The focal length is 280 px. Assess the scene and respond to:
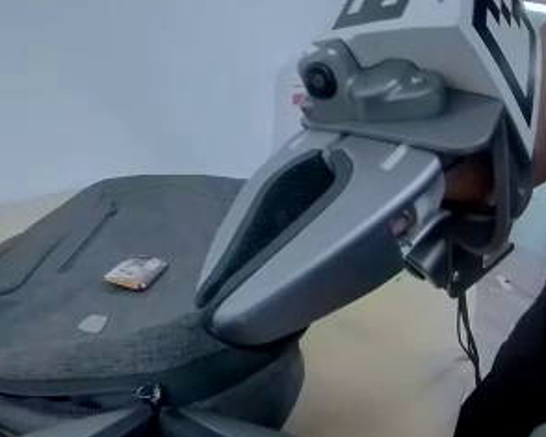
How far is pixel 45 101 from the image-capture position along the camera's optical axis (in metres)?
0.632

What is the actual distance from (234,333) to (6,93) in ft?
2.972

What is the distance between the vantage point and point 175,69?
1007 mm

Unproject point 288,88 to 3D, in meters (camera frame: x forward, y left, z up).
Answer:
(1.527, -0.111, 0.674)

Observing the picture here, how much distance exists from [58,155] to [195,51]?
69.4 cm

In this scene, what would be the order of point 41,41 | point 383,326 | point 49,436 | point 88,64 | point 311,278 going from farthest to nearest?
point 88,64
point 41,41
point 383,326
point 311,278
point 49,436

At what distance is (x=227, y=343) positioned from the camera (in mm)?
110

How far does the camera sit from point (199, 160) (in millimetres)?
1205

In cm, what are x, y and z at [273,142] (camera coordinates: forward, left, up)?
(160.6, -1.6, 41.1)

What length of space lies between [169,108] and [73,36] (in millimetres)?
432

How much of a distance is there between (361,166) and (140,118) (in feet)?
3.272

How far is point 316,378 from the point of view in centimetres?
20.8

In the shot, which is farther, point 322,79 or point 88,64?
point 88,64

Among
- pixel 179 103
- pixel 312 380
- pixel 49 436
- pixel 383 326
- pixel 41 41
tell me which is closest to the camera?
pixel 49 436

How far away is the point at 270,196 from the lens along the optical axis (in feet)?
0.483

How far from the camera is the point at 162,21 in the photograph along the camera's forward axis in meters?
0.917

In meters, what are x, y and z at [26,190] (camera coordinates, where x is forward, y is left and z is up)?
(0.624, 0.703, 0.122)

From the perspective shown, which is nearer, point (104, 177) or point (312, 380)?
point (312, 380)

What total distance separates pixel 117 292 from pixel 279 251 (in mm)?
182

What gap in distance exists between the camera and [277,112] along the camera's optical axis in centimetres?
156.9

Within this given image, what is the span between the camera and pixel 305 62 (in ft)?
0.441

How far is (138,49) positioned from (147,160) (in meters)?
0.402

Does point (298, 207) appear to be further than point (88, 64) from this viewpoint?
No
